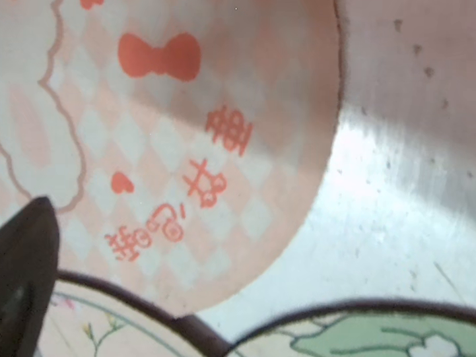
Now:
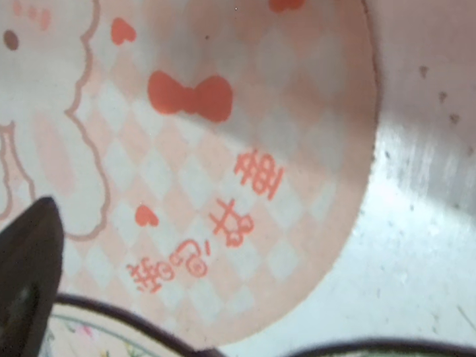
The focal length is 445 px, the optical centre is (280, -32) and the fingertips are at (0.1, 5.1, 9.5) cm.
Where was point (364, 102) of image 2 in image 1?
[328, 49]
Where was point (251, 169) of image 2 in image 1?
[222, 126]
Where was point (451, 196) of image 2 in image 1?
[427, 150]
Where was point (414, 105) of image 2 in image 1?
[388, 57]
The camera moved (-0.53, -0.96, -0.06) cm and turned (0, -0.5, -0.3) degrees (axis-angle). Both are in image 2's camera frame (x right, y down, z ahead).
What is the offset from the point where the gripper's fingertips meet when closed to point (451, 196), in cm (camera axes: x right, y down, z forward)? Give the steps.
Same point in image 1: (427, 150)
Lens distortion: small
Corrected for the turn = (427, 150) rotated by (0, 0.5, 0.3) degrees = (430, 151)
Disparity in y = 151 - 196 = -45 px
Pixels from centre = 151 - (-32) = 183 px
Depth = (focal length * move down - pixels from centre * move ahead) / disparity = (445 * (-0.96) - 183 * (-0.06)) / (-45) = (-427.2 - (-10.98)) / (-45) = -416.22 / (-45) = 9.2 cm
Right of the camera ≈ 3.6 cm
Down from the camera ≈ 4.4 cm
Offset = (right, down, depth) - fingertips = (3.6, 4.4, 9.2) - (0.1, 5.1, 9.5) = (3.5, -0.7, -0.3) cm
Between the fingers? maybe
